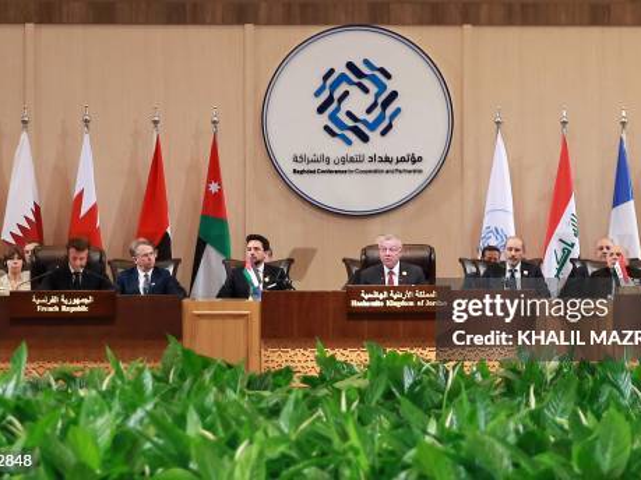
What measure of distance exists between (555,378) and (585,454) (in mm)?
1913

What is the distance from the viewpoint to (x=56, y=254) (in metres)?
16.8

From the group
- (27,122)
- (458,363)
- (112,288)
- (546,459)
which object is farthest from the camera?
(27,122)

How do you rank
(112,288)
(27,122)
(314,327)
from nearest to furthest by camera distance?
(314,327) → (112,288) → (27,122)

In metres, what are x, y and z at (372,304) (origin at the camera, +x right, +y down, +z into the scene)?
(0.26, 0.33, 13.06)

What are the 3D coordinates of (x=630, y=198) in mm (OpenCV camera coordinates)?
(2487, -331, 20637)

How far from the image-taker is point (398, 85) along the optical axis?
2148 centimetres

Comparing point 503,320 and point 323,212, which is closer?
point 503,320

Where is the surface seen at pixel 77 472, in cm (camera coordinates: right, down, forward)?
(-29, 27, 305)

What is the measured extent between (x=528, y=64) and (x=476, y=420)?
18.1 metres

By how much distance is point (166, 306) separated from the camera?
13.2m

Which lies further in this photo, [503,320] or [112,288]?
[112,288]

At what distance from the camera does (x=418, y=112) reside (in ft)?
70.4

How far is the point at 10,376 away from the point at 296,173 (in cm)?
1691

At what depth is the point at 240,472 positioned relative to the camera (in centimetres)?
305

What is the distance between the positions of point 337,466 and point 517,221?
59.8ft

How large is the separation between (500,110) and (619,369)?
16840mm

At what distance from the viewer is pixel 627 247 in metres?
20.5

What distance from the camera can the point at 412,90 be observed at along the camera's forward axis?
21.5 meters

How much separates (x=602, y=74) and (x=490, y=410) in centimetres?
1797

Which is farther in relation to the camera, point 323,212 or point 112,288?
point 323,212

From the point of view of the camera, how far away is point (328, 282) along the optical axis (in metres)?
21.5

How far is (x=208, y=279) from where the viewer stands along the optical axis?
20547 millimetres
